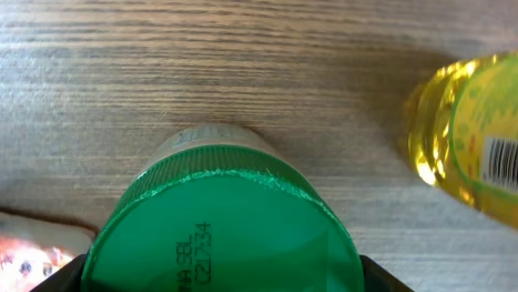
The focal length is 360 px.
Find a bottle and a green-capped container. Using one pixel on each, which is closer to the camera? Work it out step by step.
Bottle: at (496, 110), depth ≈ 12.1 cm
Green-capped container: at (224, 259), depth ≈ 7.7 cm
Compare the depths: 7.7 < 12.1
Closer to the camera: green-capped container
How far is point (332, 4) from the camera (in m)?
0.15
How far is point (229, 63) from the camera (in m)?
0.16
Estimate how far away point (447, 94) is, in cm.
14.7
